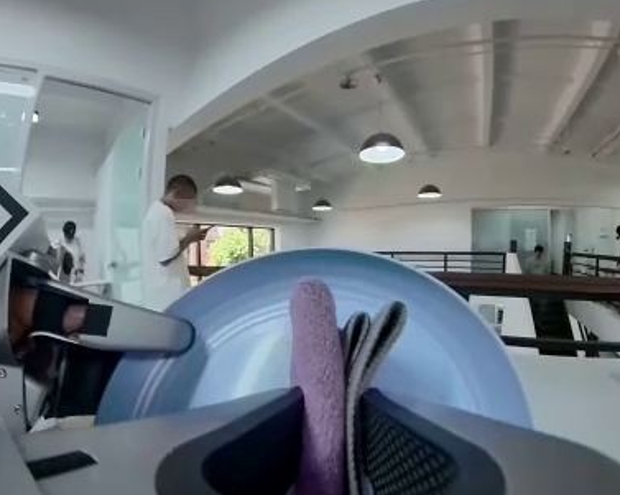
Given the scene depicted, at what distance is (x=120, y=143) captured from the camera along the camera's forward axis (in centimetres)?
171.1

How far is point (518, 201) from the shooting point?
4.73m

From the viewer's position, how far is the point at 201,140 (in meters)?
4.80

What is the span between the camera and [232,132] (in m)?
4.71

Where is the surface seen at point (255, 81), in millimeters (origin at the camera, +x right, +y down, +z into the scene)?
(-357, -1051, 1436)

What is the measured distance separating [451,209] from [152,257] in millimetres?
6297

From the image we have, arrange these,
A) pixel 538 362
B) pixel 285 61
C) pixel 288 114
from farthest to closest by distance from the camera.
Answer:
pixel 288 114
pixel 285 61
pixel 538 362

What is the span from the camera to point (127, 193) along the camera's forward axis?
1.76m

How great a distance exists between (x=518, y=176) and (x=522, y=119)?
1.59m

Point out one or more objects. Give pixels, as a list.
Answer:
- folded cloth [313, 397]
- plate [469, 347]

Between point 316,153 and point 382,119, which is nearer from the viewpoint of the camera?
point 382,119

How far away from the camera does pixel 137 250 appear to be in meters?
1.79

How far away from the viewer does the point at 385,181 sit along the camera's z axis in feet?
21.06

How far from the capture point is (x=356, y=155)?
5850 mm

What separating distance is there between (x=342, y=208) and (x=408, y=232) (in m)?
2.02

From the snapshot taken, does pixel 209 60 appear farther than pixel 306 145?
No

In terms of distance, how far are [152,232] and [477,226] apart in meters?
6.80

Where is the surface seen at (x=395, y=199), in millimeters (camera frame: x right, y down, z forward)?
(2252, -1299, 6338)
